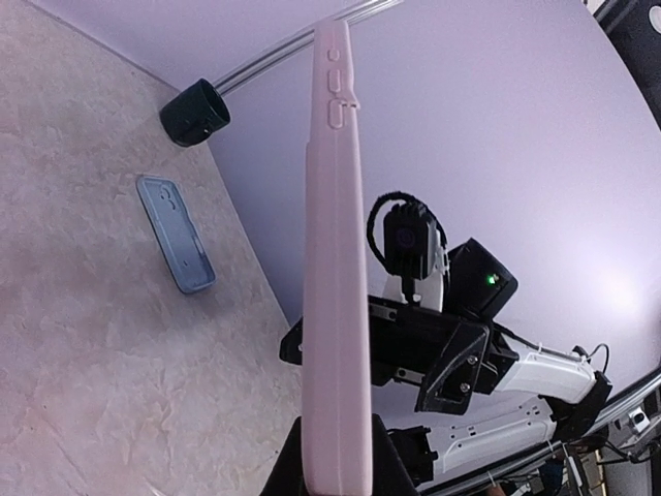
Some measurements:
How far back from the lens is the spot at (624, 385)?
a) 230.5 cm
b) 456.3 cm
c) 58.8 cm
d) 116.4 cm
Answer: c) 58.8 cm
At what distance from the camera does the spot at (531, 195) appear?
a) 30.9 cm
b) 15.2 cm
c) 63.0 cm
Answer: c) 63.0 cm
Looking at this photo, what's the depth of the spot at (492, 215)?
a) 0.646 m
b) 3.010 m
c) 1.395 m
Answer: a) 0.646 m
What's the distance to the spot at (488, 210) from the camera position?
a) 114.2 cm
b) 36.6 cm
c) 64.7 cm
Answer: c) 64.7 cm
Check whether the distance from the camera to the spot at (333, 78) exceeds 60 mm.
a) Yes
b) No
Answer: a) Yes
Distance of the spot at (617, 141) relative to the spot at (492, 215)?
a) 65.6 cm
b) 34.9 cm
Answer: b) 34.9 cm
